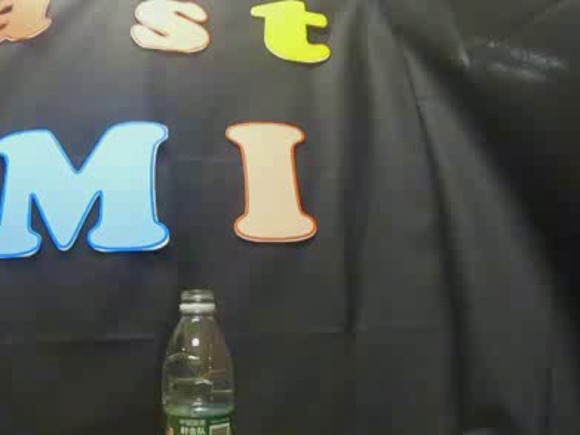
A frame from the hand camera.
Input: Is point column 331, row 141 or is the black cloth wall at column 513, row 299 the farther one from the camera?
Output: Point column 331, row 141 is further.
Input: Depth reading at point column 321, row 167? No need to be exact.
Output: I'd say 0.95 metres.
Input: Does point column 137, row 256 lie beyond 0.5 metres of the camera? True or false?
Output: true
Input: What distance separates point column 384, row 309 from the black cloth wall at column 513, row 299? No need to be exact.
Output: Just about 0.23 metres.
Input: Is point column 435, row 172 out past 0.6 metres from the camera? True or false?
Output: true
